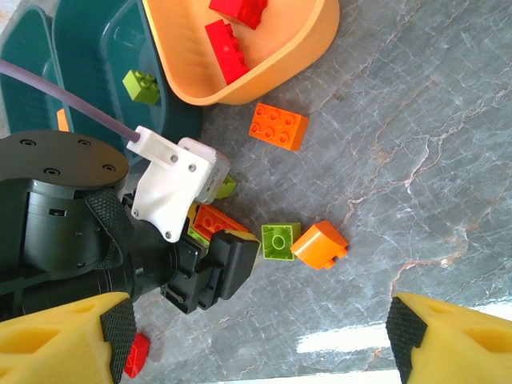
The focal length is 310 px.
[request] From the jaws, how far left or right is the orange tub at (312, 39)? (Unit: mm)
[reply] Probably 39 millimetres to the right.
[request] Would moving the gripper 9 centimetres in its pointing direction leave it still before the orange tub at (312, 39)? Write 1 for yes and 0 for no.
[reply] 1
